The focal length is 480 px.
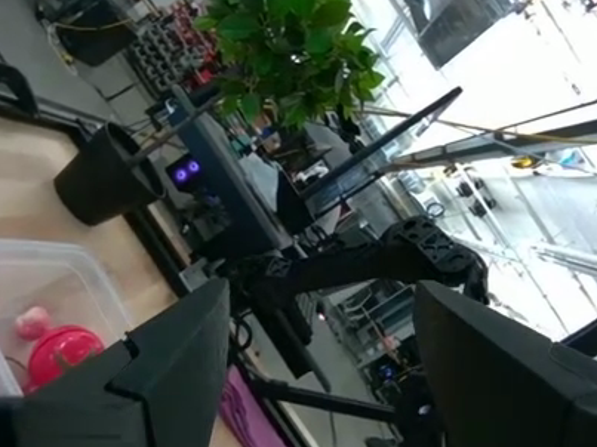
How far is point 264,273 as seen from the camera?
75.5 cm

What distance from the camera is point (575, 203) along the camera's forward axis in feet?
13.339

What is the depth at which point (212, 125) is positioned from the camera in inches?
49.19

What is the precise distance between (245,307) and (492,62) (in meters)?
3.817

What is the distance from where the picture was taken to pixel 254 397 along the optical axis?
2.605 ft

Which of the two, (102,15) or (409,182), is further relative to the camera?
(409,182)

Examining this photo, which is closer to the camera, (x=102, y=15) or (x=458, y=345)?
(x=458, y=345)

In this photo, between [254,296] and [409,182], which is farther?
[409,182]

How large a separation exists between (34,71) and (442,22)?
3218mm

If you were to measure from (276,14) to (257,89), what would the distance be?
0.113 meters

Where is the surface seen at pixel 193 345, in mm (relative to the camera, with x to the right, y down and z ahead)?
(-16, 19, 74)

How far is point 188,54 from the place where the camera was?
3.933 metres

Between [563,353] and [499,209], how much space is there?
192.38 inches

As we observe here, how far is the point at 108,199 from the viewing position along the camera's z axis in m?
0.603

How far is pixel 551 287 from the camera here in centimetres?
438.6

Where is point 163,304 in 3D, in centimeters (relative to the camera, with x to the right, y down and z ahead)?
(-20.4, 12.2, 71.7)

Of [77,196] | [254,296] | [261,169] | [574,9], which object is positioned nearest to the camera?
[77,196]

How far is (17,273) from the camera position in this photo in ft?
1.188

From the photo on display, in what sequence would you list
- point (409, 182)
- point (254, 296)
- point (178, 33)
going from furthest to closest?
1. point (409, 182)
2. point (178, 33)
3. point (254, 296)

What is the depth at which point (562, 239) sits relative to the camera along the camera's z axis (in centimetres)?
436.6

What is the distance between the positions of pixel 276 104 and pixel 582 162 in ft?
12.713

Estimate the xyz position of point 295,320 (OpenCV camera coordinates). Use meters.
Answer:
(-0.008, 0.223, 1.108)

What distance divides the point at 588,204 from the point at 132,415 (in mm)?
4538
